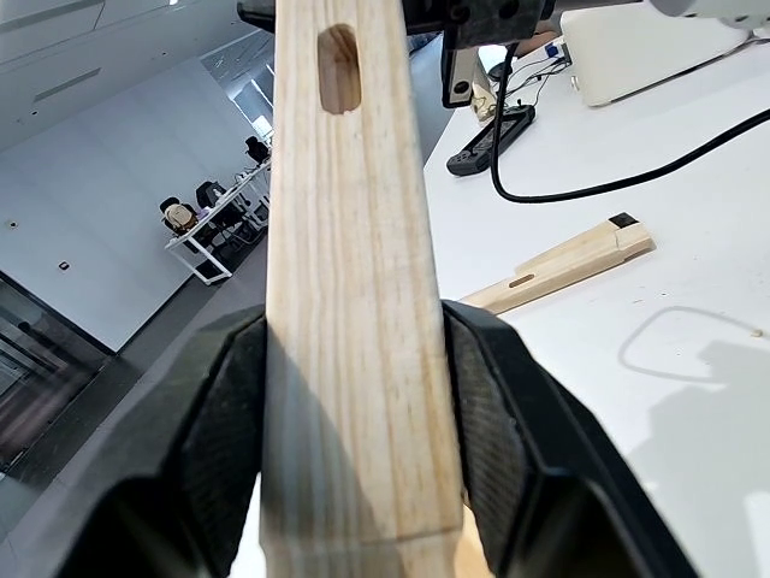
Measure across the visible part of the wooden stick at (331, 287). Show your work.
Physical size ~ 4.0 cm
Endpoints: (267, 287), (435, 289)
Apparent size = sqrt((435 - 267)**2 + (289 - 287)**2) = 168 px
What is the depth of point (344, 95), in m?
0.111
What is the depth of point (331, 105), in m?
0.108
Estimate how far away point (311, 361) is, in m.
0.081
